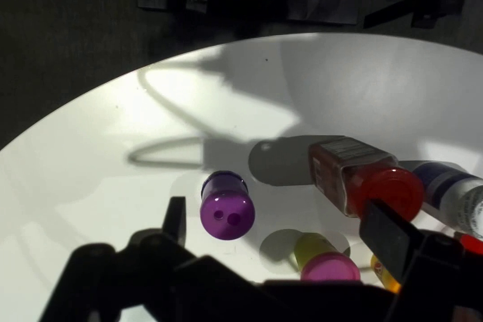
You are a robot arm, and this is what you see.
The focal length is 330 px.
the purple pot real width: 1.6 inches
